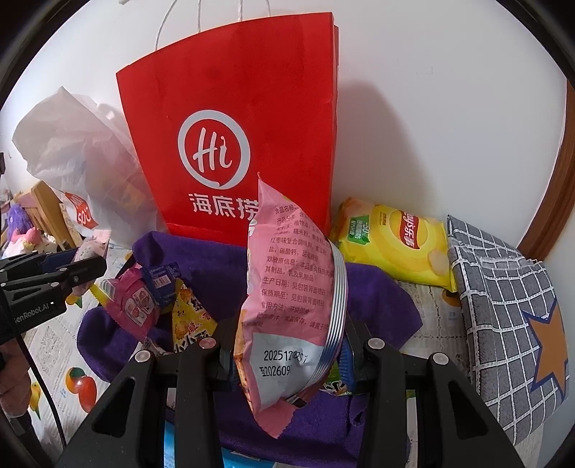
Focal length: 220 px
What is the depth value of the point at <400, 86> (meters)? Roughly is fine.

around 0.20 meters

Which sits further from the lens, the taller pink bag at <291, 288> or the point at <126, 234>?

the point at <126, 234>

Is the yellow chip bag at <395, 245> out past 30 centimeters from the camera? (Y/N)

N

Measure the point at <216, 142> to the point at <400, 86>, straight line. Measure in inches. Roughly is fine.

around 9 inches

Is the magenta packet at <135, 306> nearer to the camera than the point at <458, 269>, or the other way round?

the magenta packet at <135, 306>

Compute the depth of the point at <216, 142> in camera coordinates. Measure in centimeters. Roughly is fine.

around 18 centimeters

